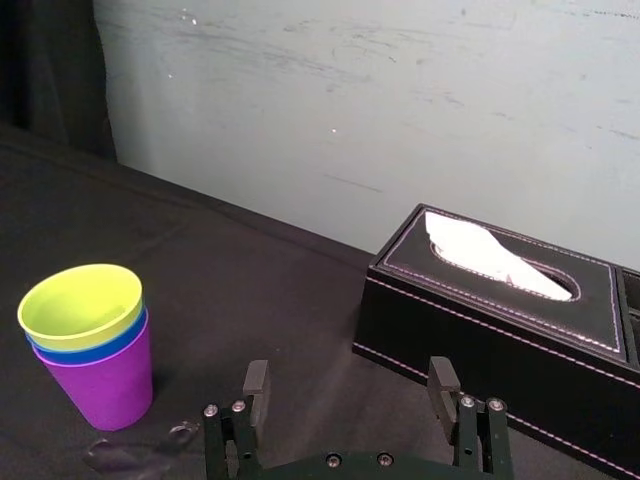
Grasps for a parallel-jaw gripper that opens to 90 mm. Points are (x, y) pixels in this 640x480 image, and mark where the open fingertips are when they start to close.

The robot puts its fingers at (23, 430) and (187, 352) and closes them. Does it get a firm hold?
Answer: No

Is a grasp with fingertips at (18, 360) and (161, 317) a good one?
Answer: Yes

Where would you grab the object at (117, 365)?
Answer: [[12, 360], [162, 306]]

